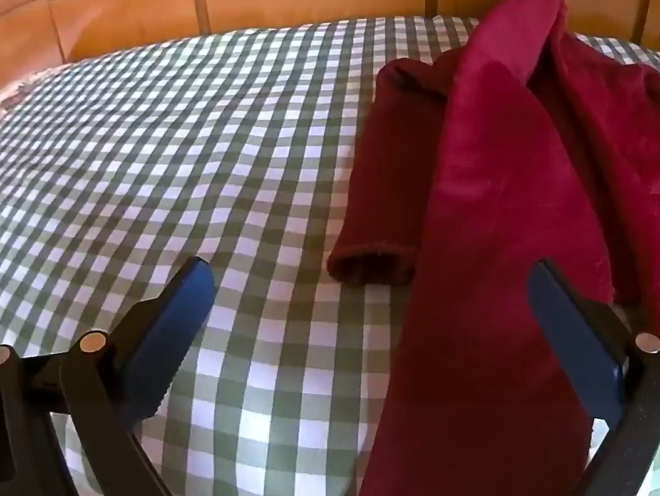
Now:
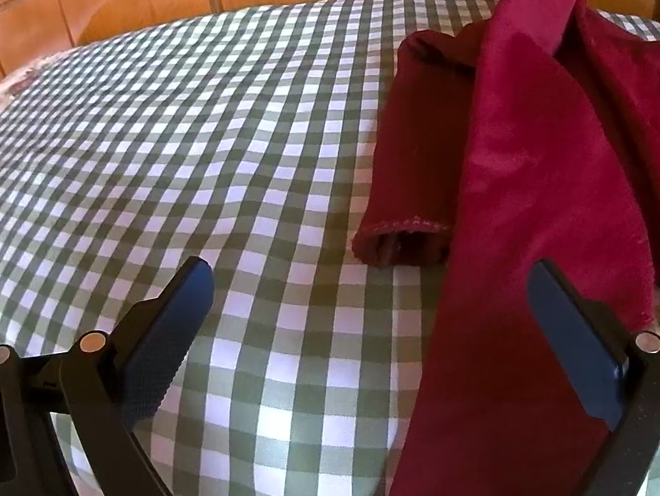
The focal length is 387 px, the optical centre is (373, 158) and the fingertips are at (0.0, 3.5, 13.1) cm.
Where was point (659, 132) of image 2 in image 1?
[626, 156]
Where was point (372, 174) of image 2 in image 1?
[348, 198]
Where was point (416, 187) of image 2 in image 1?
[387, 211]
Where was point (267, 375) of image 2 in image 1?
[248, 382]
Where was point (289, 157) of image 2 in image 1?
[271, 180]
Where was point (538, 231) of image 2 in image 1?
[500, 253]
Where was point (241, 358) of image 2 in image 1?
[224, 366]
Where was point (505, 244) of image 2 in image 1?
[467, 265]
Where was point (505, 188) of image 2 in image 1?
[469, 213]
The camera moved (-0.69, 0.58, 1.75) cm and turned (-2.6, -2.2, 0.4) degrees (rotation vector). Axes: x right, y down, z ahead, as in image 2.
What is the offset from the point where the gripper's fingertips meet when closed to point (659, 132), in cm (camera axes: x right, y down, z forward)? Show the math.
Same point in image 1: (626, 156)
Lens distortion: too large to triangulate
Depth by eye ≈ 24.5 cm
Right of the camera ≈ 22.7 cm
Down from the camera ≈ -2.1 cm
Offset = (right, down, depth) - fingertips = (22.7, -2.1, 24.5) - (0.0, 3.5, 13.1) = (22.7, -5.6, 11.4) cm
Would the fingertips close on that exact spot? no
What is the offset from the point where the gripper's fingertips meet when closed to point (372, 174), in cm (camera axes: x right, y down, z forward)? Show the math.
Same point in image 1: (348, 198)
Lens distortion: small
With the camera's turn undone = (348, 198) rotated by (2.6, 2.2, -0.4) degrees = (363, 180)
Disparity in x = 363 - 372 = -9 px, too small to triangulate
Depth by eye ≈ 24.9 cm
Right of the camera = (x - centre x) * depth / focal length = (372 - 373) * 24.9 / 387 = -0.1 cm
Down from the camera = (y - centre y) * depth / focal length = (174 - 158) * 24.9 / 387 = 1.0 cm
Offset = (right, down, depth) - fingertips = (-0.1, 1.0, 24.9) - (0.0, 3.5, 13.1) = (-0.1, -2.5, 11.8) cm
Would the fingertips close on that exact spot? no
